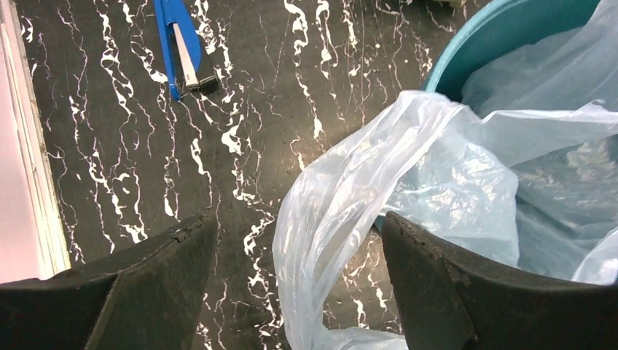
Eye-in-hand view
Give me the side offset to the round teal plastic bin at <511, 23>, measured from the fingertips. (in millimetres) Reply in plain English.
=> The lateral offset of the round teal plastic bin at <511, 23> from the gripper fingertips is 152 millimetres right.
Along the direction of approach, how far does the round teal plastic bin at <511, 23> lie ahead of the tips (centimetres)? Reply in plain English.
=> Projected onto the approach axis, the distance from the fingertips to the round teal plastic bin at <511, 23> comes to 14.5 centimetres.
